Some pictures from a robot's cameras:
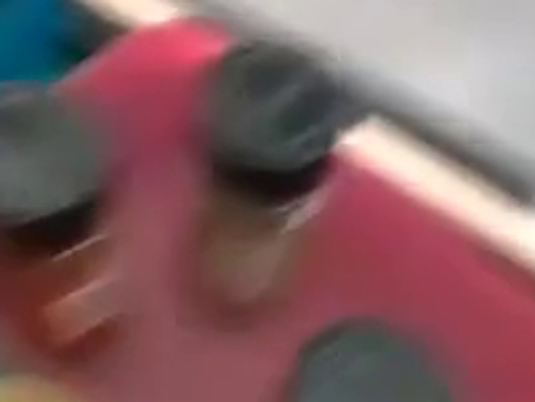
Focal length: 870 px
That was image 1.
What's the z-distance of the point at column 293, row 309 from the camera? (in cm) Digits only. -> 32.6
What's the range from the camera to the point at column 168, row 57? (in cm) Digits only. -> 32.9
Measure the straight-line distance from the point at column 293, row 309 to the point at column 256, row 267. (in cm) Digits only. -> 4.3
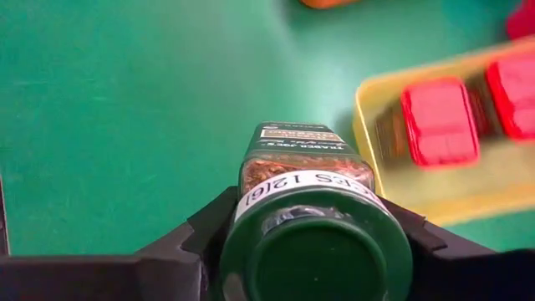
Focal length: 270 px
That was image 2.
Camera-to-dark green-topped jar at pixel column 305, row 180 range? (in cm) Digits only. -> 6.7
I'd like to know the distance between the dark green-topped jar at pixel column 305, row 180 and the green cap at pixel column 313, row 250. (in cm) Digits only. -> 1.6
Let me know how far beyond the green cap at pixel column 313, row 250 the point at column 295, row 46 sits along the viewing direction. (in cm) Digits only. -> 25.1
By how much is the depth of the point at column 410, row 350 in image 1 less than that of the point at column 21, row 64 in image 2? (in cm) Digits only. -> 12.8
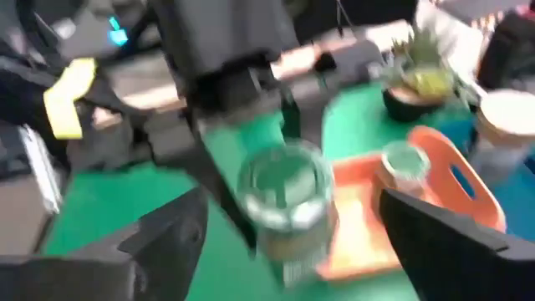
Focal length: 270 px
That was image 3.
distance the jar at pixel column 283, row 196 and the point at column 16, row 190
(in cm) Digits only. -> 66.5
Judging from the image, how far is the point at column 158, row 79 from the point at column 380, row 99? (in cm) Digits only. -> 52.1
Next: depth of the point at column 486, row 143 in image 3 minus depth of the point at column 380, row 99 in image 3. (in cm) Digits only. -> -19.6
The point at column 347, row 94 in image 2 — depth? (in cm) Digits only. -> 29.5
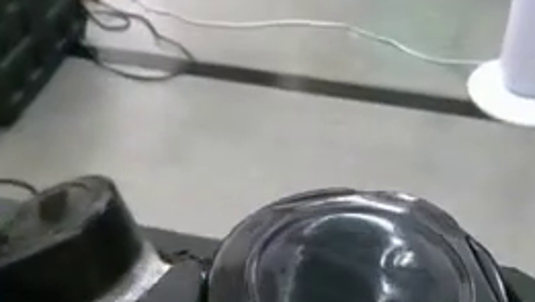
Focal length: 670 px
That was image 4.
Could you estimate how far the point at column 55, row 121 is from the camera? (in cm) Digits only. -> 172.2
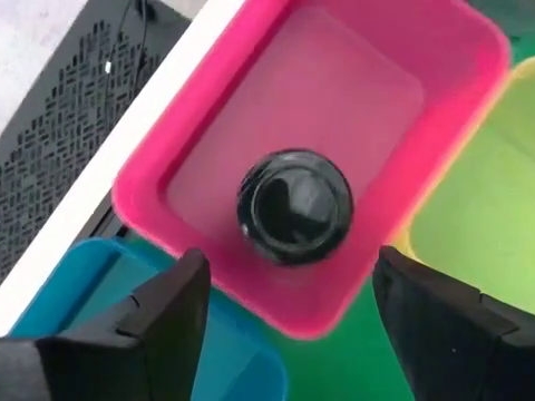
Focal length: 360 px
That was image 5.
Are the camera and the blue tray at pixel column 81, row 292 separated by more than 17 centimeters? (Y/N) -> Y
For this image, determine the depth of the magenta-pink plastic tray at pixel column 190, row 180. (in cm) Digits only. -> 23.4
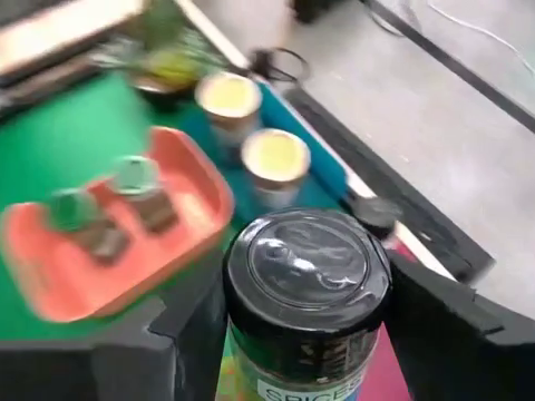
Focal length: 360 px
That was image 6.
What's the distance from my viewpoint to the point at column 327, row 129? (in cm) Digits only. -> 86.0
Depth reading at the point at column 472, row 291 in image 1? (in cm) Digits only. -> 29.5
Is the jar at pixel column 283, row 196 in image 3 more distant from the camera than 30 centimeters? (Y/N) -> N
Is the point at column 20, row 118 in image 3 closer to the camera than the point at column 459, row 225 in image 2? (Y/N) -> N
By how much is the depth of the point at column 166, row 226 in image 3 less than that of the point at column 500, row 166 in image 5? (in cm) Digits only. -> 17.9
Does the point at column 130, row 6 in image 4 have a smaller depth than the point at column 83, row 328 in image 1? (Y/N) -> N
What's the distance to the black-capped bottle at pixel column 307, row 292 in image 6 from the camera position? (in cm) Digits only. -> 8.7
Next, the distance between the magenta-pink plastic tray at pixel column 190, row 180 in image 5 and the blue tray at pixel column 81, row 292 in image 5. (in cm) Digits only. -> 9.7
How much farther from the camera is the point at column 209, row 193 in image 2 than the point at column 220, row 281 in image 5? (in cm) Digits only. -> 11.7
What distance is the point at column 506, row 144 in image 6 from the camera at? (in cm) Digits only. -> 153.8
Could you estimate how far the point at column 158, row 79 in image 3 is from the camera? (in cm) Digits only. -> 67.8
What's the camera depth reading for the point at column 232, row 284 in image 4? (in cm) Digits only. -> 9.4
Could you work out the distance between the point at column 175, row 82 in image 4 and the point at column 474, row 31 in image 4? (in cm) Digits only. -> 86.4
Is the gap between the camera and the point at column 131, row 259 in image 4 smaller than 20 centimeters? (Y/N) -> Y
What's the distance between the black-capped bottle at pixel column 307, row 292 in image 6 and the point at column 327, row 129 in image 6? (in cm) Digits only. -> 80.7
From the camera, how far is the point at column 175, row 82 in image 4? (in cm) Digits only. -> 181.5
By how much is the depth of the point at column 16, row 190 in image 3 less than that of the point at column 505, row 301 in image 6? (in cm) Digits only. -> 70.2
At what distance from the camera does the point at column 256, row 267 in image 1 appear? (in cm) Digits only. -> 29.1
